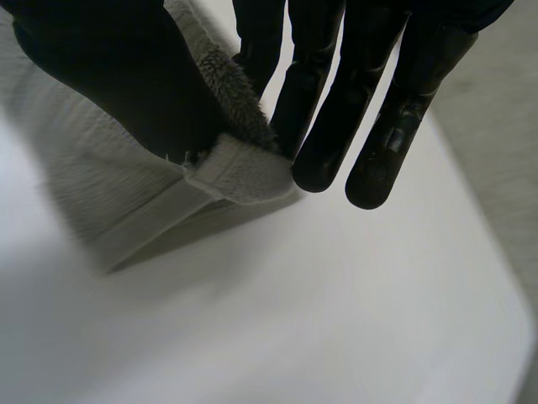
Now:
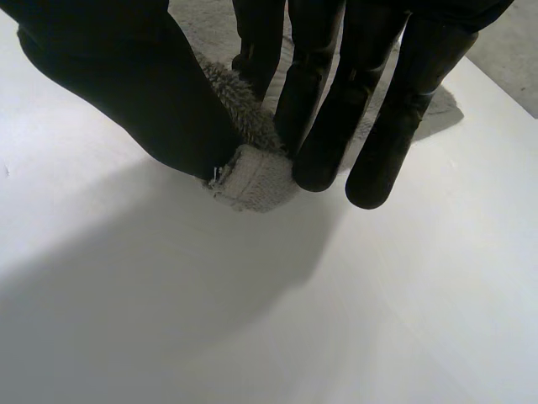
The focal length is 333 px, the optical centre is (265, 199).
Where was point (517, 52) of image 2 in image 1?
[489, 162]
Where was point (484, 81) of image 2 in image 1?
[453, 177]
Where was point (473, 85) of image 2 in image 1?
[438, 180]
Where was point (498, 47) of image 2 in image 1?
[476, 151]
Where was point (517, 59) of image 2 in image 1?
[487, 167]
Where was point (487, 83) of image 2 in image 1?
[454, 180]
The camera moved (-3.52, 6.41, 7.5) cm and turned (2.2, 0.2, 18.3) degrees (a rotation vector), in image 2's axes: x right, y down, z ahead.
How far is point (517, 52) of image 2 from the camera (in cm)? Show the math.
In image 1: (489, 162)
Lens distortion: small
Corrected for the turn = (489, 162) rotated by (-2.2, -0.2, -18.3) degrees = (465, 107)
Disparity in y = 107 - 52 = 55 px
Pixels from centre = 107 - 199 = -92 px
Depth = (focal length * move down - pixels from centre * move ahead) / disparity = (333 * 6.41 - (-92) * 7.5) / 55 = (2134.53 - (-690)) / 55 = 2824.53 / 55 = 51.4 cm
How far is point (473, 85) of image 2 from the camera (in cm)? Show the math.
In image 1: (438, 180)
Lens distortion: small
Corrected for the turn = (438, 180) rotated by (-2.2, -0.2, -18.3) degrees = (423, 140)
Disparity in y = 140 - 85 = 55 px
Pixels from centre = 140 - 199 = -59 px
Depth = (focal length * move down - pixels from centre * move ahead) / disparity = (333 * 6.41 - (-59) * 7.5) / 55 = (2134.53 - (-442.5)) / 55 = 2577.03 / 55 = 46.9 cm
